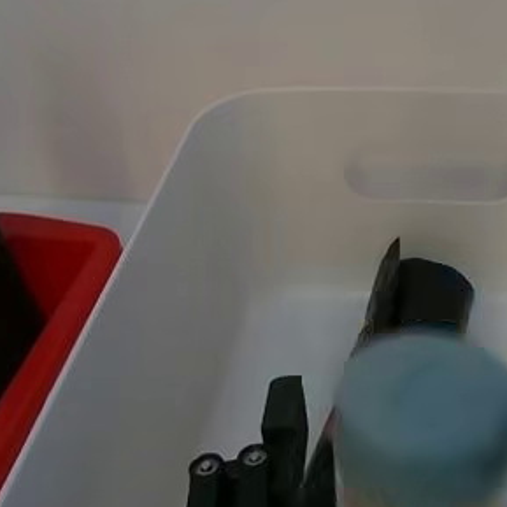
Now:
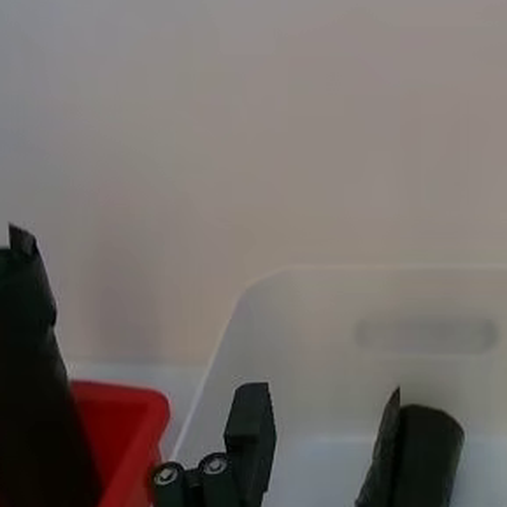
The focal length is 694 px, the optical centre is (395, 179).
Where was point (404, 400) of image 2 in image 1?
[404, 253]
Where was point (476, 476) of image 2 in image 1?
[485, 339]
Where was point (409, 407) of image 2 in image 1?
[410, 261]
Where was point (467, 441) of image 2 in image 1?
[478, 300]
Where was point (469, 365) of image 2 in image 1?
[484, 213]
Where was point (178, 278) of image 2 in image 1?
[143, 103]
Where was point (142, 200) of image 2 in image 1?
[92, 4]
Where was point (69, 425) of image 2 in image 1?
out of view
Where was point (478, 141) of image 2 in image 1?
out of view
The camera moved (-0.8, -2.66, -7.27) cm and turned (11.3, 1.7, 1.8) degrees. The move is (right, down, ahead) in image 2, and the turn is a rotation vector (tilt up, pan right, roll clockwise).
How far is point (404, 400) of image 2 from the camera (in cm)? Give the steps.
Match in image 1: (404, 253)
Lens distortion: small
Corrected for the turn = (404, 253) rotated by (-11.3, -1.7, -1.8) degrees = (388, 396)
Parallax in x = 388 - 404 = -16 px
Pixels from centre = 388 - 395 = -7 px
Depth = (focal length · move right - pixels from centre · move ahead) / parallax = (694 · (-0.8) - (-7) · (-7.27)) / (-16) = (-555.2 - 50.89) / (-16) = -606.09 / (-16) = 37.9 cm
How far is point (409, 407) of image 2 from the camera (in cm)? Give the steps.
Match in image 1: (410, 261)
Lens distortion: small
Corrected for the turn = (410, 261) rotated by (-11.3, -1.7, -1.8) degrees = (394, 405)
Parallax in x = 394 - 409 = -15 px
Pixels from centre = 394 - 395 = -1 px
Depth = (focal length · move right - pixels from centre · move ahead) / parallax = (694 · (-0.8) - (-1) · (-7.27)) / (-15) = (-555.2 - 7.27) / (-15) = -562.47 / (-15) = 37.5 cm
